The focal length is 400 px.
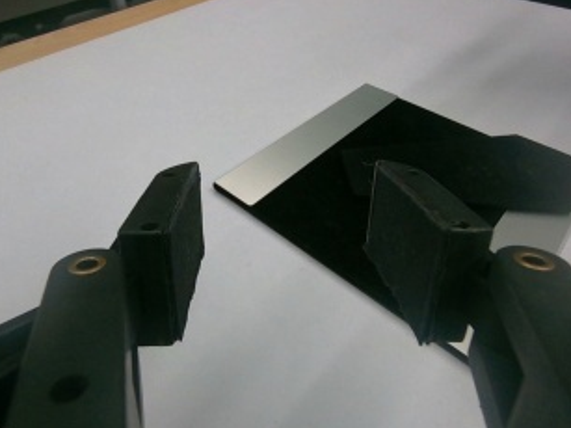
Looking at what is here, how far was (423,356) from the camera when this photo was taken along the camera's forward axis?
0.556ft

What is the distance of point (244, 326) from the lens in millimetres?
173

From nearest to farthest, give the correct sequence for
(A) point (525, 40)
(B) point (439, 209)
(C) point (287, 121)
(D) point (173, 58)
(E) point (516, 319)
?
1. (E) point (516, 319)
2. (B) point (439, 209)
3. (C) point (287, 121)
4. (D) point (173, 58)
5. (A) point (525, 40)

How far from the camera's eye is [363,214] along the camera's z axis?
8.72 inches

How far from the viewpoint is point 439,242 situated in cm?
8.0

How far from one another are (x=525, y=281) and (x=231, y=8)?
0.465 meters

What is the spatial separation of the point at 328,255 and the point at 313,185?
0.173 ft

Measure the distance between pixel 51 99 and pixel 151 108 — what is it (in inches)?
3.15

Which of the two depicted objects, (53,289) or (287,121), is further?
(287,121)

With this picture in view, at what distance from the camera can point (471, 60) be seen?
375 millimetres

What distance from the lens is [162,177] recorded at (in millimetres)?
100

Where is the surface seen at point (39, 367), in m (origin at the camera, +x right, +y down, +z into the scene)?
(-0.032, 0.020, 0.051)

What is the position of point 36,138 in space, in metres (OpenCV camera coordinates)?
(-0.167, -0.051, 0.258)

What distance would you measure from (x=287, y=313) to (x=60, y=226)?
128mm

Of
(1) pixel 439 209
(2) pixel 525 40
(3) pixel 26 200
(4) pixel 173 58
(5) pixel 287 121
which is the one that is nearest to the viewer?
(1) pixel 439 209

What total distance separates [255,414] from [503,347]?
104 mm

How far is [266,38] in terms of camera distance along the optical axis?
39.4cm

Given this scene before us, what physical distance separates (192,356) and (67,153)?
0.165 m

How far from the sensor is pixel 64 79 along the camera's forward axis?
12.50 inches

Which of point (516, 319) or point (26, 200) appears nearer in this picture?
point (516, 319)

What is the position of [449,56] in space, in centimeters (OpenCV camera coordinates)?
(15.1, -14.6, 38.0)

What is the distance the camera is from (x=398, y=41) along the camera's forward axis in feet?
1.308

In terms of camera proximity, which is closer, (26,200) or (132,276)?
(132,276)
